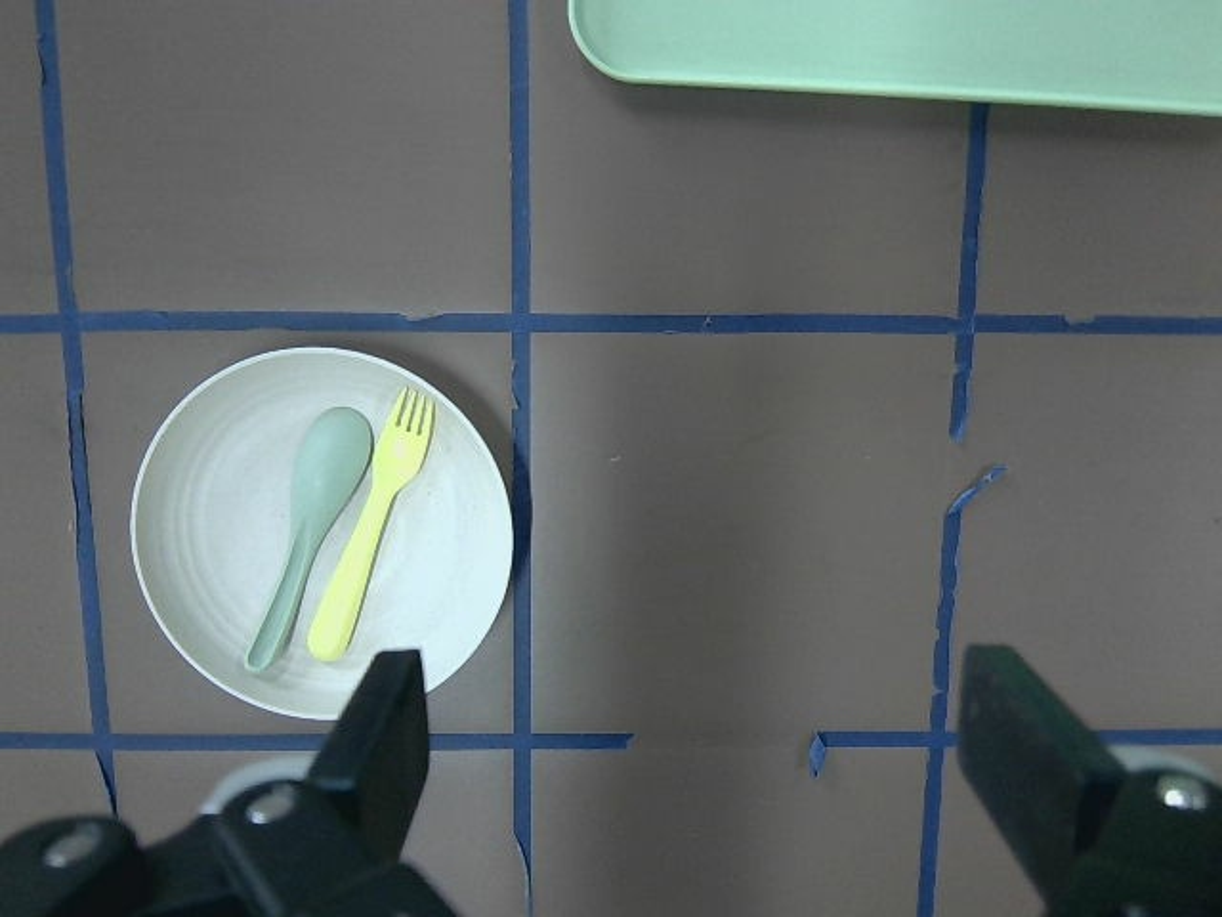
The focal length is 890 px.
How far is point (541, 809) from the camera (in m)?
0.516
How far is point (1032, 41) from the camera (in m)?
0.452
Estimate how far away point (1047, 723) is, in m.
0.117
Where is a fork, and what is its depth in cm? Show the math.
Pixel: (371, 556)
Opposite edges: (316, 657), (424, 395)
Size in pixels = √((424 − 316)² + (657 − 395)²) = 283 px
Real size ≈ 15.6 cm
Distance = focal length × real size / size in pixels = 890 × 15.6 / 283 = 49.1 cm
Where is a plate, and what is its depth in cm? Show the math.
Pixel: (201, 572)
Opposite edges: (140, 585), (500, 474)
Size in pixels = √((500 − 140)² + (585 − 474)²) = 377 px
Real size ≈ 20.1 cm
Distance = focal length × real size / size in pixels = 890 × 20.1 / 377 = 47.5 cm
